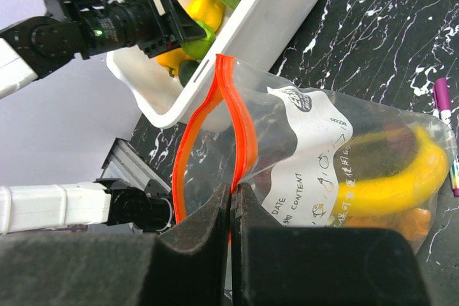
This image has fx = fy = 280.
Prompt: Is the banana at (x=397, y=184) sitting left or right of the fingertips?
Response: Right.

Prompt: Sideways adjustment for the purple pen at (x=447, y=119)?
Response: 243 mm right.

Prompt: Forward distance along the tool axis, fingertips to the banana at (x=397, y=184)?
Response: Approx. 48 mm.

Prompt: how far is the purple pen at (x=447, y=119) in front of gripper along the direction its pointing
Response: Approx. 149 mm.

